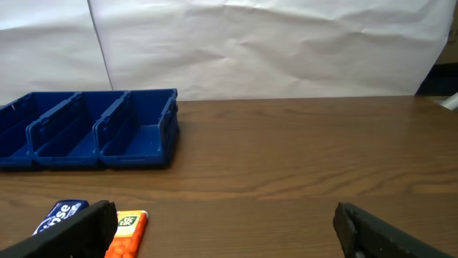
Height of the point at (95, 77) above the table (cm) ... 6.9
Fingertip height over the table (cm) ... 17.0
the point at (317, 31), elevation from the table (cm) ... 16.7
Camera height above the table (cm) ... 24.8
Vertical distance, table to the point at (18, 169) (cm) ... 0.0
